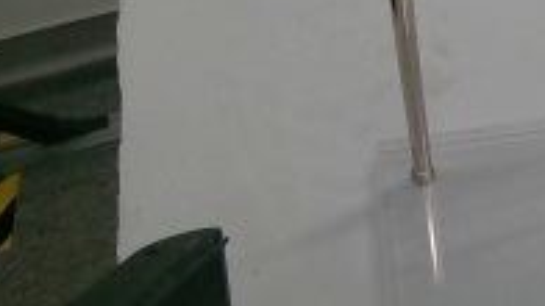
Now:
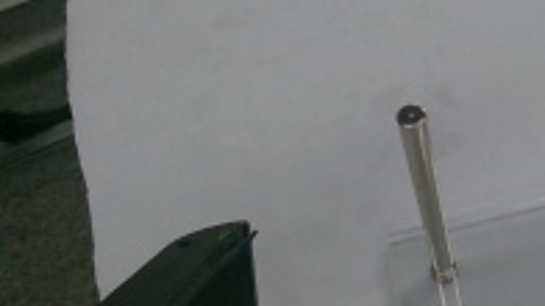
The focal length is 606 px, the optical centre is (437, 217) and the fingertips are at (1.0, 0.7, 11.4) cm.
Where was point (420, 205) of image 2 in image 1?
[404, 91]
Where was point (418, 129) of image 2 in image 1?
out of view
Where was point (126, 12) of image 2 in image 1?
out of view
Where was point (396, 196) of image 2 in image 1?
[391, 118]
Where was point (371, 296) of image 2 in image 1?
[356, 193]
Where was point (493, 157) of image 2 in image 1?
[481, 95]
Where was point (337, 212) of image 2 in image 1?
[337, 128]
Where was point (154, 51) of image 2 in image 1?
[195, 3]
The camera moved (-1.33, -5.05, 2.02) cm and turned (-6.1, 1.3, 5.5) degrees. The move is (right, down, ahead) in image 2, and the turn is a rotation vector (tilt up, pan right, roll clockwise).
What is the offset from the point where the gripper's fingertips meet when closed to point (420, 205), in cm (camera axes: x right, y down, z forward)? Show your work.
Same point in image 1: (404, 91)
Lens distortion: small
Without the rotation = (404, 91) rotated by (6.1, -1.3, -5.5) degrees = (374, 26)
Parallax in y = 26 - 205 = -179 px
Pixels from centre = 26 - 217 = -191 px
Depth = (focal length · move down - pixels from centre · move ahead) / parallax = (606 · (-5.05) - (-191) · 2.02) / (-179) = (-3060.3 - (-385.82)) / (-179) = -2674.48 / (-179) = 14.9 cm
Right of the camera = (x - centre x) · depth / focal length = (420 - 437) · 14.9 / 606 = -0.4 cm
Down from the camera = (y - centre y) · depth / focal length = (205 - 217) · 14.9 / 606 = -0.3 cm
Offset = (right, down, depth) - fingertips = (-0.4, -0.3, 14.9) - (1.0, 0.7, 11.4) = (-1.4, -1.0, 3.5) cm
Between the fingers? no
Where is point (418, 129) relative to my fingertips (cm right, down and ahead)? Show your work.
Same point in image 1: out of view, so can't triangulate
Estimated depth ≈ 12.6 cm
Right of the camera = (x - centre x) · depth / focal length = (418 - 437) · 12.6 / 606 = -0.4 cm
Down from the camera = (y - centre y) · depth / focal length = (129 - 217) · 12.6 / 606 = -1.8 cm
Offset = (right, down, depth) - fingertips = (-0.4, -1.8, 12.6) - (1.0, 0.7, 11.4) = (-1.4, -2.5, 1.2) cm
Between the fingers? no
